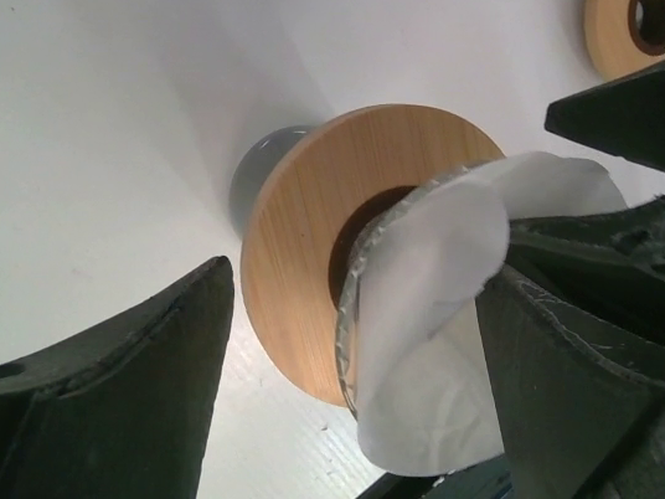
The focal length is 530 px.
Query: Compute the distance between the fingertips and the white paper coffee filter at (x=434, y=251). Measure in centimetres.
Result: 3.1 centimeters from the fingertips.
